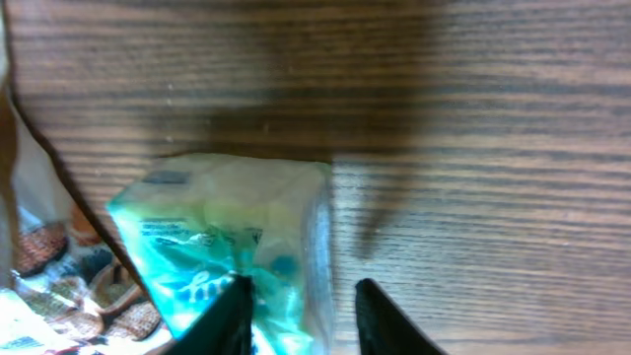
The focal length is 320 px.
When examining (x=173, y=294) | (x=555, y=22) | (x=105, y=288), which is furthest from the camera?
(x=105, y=288)

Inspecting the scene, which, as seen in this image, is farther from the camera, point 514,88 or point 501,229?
point 501,229

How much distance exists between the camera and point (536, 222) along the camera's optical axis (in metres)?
0.090

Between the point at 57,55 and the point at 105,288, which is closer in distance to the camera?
the point at 57,55

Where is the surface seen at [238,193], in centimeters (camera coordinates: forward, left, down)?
(7.7, 1.8, 0.4)

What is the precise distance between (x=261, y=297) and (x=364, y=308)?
0.026 metres

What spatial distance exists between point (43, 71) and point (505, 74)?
4.47 inches

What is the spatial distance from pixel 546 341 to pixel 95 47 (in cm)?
17.2

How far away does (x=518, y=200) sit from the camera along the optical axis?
8.7 cm

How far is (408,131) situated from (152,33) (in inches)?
2.59

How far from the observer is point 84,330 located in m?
0.107

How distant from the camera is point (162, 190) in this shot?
3.09 inches

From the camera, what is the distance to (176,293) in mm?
85

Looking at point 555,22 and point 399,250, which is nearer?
point 555,22

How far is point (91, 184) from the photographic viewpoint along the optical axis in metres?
0.101

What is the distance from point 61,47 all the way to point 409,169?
93mm

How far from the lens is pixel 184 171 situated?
0.278ft

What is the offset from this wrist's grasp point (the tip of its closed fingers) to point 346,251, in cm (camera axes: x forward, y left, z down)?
(0.9, -1.1, -1.0)

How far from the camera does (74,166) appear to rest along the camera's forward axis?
0.098 metres

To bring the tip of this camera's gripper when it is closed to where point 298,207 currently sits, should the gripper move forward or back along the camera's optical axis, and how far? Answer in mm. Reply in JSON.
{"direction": "back", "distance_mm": 21}

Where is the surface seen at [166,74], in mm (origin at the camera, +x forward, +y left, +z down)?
(79, 36, -25)

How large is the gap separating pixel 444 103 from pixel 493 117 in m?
0.013

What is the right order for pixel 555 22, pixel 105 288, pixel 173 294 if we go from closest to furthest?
pixel 555 22 < pixel 173 294 < pixel 105 288

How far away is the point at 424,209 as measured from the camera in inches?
3.62

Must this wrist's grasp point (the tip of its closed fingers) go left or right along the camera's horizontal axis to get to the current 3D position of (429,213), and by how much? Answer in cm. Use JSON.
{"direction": "right", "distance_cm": 3.4}

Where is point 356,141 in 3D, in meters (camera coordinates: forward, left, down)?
(0.083, -0.011, -0.009)

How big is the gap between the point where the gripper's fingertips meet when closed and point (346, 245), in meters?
0.019
